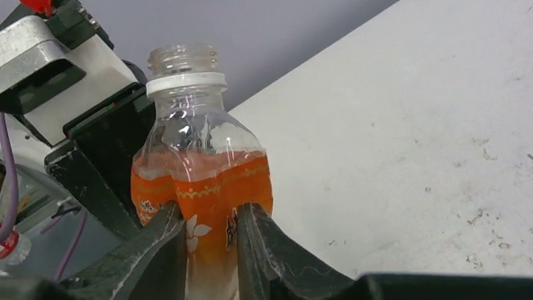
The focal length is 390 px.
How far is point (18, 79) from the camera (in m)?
0.166
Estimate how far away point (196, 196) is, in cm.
12.9
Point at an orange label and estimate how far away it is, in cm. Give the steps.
Position in the image: (211, 197)
Endpoints: (200, 180), (210, 262)
Apparent size = sqrt((210 - 200)^2 + (262 - 180)^2) = 83 px
Physical size: about 2.9 cm
Depth = focal length * physical size / apparent size = 390 * 2.9 / 83 = 13.6 cm
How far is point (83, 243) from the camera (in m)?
0.751
